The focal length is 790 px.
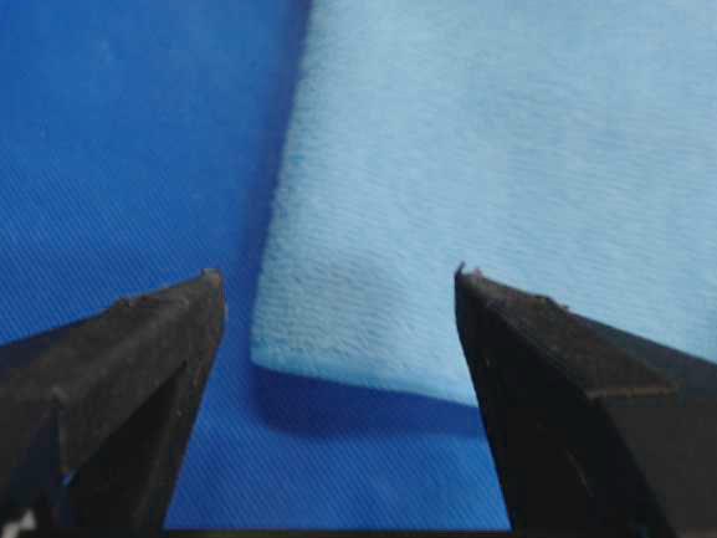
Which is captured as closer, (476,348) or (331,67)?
(476,348)

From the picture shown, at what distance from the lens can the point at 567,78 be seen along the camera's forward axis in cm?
21.0

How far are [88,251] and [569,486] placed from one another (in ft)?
0.454

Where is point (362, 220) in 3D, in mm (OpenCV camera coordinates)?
(1, -12, 191)

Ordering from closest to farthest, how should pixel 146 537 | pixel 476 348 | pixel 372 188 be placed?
pixel 146 537, pixel 476 348, pixel 372 188

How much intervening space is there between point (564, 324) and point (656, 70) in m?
0.116

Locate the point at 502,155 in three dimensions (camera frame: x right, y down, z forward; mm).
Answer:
(37, -29, 205)

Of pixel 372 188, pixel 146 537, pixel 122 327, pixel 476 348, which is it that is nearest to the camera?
pixel 146 537

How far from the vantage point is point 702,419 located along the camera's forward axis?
0.299ft

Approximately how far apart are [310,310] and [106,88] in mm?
90

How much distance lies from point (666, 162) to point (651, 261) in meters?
0.027

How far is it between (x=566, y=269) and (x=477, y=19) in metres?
0.071

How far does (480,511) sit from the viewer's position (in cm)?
19.2

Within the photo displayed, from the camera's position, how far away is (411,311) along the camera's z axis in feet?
0.609

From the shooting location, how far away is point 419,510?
19.2 centimetres

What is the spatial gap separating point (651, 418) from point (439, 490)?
11.0cm

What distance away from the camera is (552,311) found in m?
0.132

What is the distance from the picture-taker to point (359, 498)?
7.51 inches

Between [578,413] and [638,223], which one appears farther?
[638,223]

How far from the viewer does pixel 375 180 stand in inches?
7.66

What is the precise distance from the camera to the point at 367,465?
7.60 inches

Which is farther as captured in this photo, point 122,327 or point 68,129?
point 68,129

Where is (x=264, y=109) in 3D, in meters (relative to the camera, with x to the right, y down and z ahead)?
(-0.026, -0.044, 0.217)
